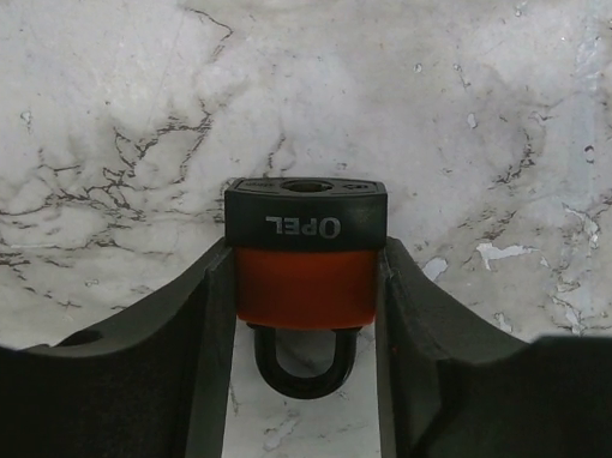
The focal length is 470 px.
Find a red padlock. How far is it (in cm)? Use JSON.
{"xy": [305, 285], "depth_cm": 12.9}
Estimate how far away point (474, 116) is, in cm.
14.8
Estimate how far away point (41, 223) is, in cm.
14.9
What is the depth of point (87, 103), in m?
0.144
